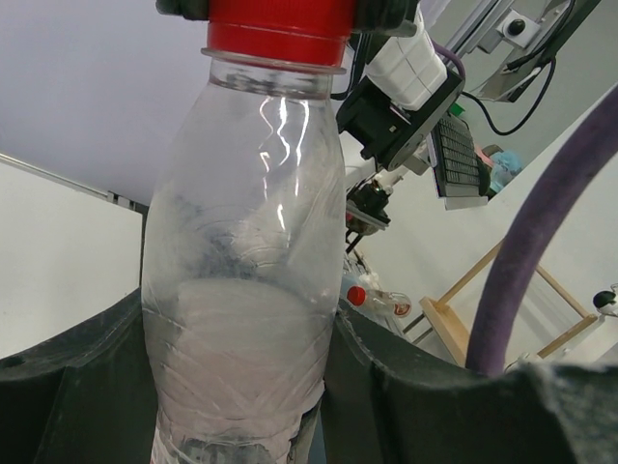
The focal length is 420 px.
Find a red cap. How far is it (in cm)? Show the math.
Pixel: (295, 31)
Opposite edges: (208, 33), (350, 33)
Size in the image = 350 - 208 = 142 px
True size ~ 3.0 cm
Depth = focal length * true size / size in the image = 420 * 3.0 / 142 = 8.9 cm
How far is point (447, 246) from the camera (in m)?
2.54
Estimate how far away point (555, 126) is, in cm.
229.2
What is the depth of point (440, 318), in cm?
230.9
